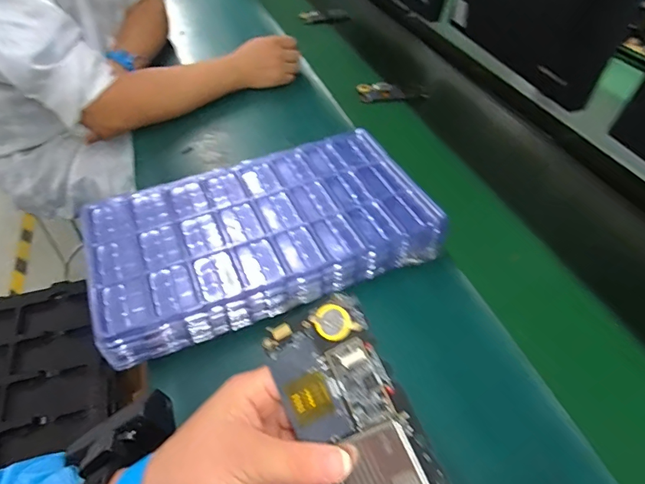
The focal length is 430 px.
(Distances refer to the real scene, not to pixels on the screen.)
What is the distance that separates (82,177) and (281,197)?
544mm

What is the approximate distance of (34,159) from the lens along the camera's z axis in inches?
32.14

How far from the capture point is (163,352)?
0.421 metres

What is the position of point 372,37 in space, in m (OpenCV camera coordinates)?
(0.125, -0.516, 1.084)

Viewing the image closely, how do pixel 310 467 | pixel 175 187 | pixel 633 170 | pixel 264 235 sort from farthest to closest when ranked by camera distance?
pixel 633 170 > pixel 175 187 > pixel 264 235 > pixel 310 467

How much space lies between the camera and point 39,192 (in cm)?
86.3

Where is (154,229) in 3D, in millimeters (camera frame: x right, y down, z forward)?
(-198, -14, 490)

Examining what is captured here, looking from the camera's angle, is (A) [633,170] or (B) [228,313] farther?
(A) [633,170]

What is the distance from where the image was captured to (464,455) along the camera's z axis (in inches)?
14.66

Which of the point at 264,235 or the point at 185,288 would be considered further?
the point at 264,235

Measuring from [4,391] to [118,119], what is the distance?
501 millimetres

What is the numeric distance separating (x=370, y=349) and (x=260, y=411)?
0.257ft

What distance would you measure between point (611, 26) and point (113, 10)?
0.856 meters

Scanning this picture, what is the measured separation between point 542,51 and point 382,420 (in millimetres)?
713

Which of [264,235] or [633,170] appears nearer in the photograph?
[264,235]

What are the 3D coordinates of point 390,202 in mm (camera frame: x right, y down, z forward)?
(83, -49, 527)

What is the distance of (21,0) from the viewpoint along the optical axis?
1.859ft

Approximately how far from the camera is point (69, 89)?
0.649 m

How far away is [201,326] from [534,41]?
2.313 feet

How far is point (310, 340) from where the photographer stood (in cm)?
25.6

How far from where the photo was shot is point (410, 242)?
1.602 feet

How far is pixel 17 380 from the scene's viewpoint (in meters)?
0.707

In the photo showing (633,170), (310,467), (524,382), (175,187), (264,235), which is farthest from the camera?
(633,170)
